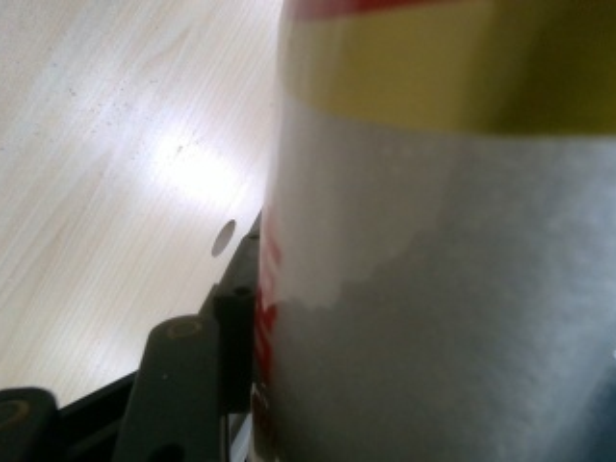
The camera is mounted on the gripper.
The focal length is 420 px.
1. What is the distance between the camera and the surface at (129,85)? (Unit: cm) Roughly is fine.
20 cm
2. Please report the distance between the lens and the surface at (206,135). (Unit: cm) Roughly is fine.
27 cm
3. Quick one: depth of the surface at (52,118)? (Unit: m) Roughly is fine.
0.17 m
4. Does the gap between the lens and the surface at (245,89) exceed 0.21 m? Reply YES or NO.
YES
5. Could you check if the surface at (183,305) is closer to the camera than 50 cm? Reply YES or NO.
YES
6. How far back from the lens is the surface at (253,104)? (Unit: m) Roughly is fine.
0.31 m
